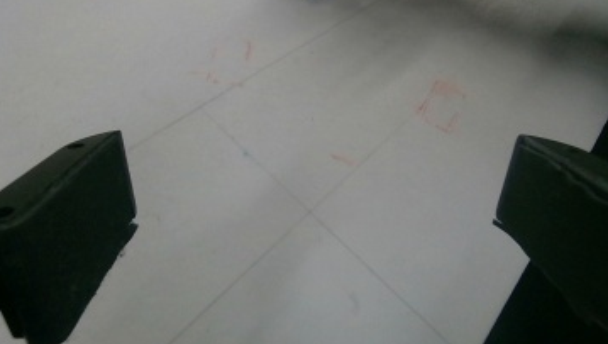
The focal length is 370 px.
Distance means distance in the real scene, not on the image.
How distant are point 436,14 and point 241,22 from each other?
17.2cm

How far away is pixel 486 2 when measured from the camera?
1.148 ft

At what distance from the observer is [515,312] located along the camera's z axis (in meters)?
0.197

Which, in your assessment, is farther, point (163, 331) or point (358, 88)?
point (358, 88)

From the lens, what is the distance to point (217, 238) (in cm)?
18.3

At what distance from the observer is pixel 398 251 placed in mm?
201

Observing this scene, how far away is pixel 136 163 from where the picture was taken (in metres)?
0.194

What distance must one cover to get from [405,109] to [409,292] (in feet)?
0.413

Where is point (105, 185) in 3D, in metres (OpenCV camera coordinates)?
(-0.042, 0.003, 0.076)

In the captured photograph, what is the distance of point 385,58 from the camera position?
0.280 meters

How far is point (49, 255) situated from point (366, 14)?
296 millimetres

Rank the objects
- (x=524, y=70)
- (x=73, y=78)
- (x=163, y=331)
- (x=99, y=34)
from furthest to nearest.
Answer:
(x=524, y=70), (x=99, y=34), (x=73, y=78), (x=163, y=331)

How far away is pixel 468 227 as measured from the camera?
0.219 metres

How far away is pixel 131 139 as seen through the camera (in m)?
0.201

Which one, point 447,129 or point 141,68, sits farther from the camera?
point 447,129

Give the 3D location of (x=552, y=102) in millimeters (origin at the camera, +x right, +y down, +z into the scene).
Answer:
(197, -55, 297)

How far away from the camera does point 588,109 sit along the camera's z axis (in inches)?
11.93

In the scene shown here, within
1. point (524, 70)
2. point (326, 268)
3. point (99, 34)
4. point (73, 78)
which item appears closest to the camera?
point (326, 268)

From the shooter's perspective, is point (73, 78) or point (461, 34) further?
point (461, 34)

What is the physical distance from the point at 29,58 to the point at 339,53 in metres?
0.199

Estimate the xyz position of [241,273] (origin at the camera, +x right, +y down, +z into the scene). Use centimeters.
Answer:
(-3.1, 4.9, 17.7)

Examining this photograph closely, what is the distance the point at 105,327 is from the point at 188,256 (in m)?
0.045

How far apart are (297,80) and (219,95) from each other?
0.178 feet
